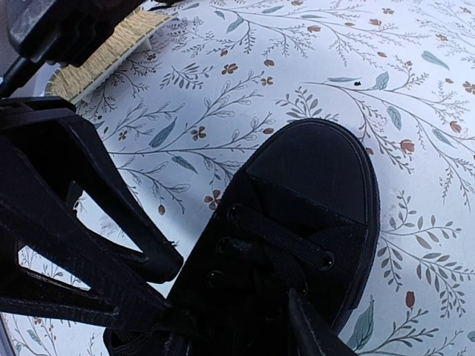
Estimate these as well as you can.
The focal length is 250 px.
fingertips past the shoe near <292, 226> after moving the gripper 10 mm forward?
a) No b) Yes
a
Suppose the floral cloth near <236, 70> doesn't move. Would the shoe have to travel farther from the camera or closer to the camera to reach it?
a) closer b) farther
b
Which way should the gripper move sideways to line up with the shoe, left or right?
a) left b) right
b
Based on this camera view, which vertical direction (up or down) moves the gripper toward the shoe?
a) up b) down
a
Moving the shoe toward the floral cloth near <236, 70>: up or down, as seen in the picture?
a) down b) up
b
